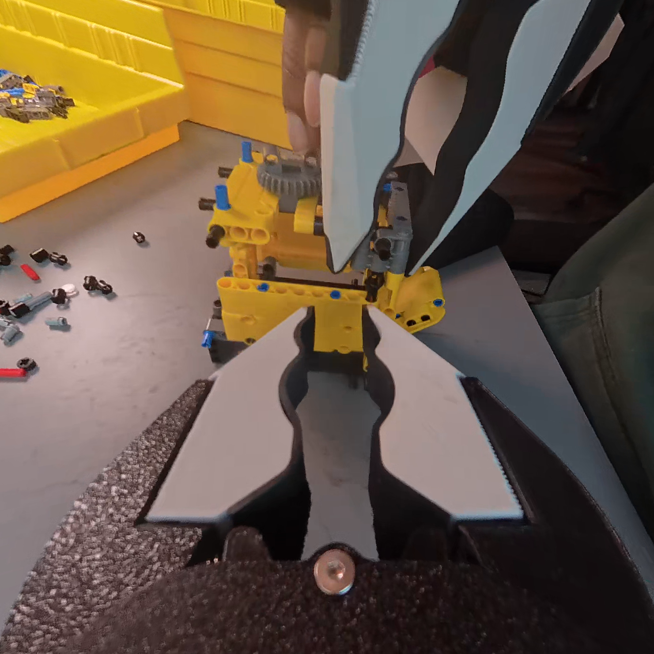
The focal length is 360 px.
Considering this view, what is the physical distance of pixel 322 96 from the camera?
0.364 feet

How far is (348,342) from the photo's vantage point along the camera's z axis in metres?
0.175

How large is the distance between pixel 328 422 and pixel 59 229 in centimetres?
25.9

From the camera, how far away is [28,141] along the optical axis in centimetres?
26.6

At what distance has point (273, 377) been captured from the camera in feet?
0.316

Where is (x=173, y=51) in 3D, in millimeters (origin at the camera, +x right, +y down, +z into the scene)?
(-135, -245, 342)

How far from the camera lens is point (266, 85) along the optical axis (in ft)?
1.189

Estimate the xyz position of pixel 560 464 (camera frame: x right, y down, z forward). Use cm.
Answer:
(4.8, 2.8, 6.9)

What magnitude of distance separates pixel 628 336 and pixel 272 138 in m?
0.376

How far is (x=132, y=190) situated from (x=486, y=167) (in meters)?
0.311

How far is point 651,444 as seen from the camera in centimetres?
17.6

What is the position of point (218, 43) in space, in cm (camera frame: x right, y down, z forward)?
(-9.8, -26.0, 35.1)

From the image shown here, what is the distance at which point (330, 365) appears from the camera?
214 mm

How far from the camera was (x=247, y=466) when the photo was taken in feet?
0.234

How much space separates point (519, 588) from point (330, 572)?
0.027 m

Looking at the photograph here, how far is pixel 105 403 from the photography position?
0.648 feet

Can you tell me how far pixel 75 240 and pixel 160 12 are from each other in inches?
8.37
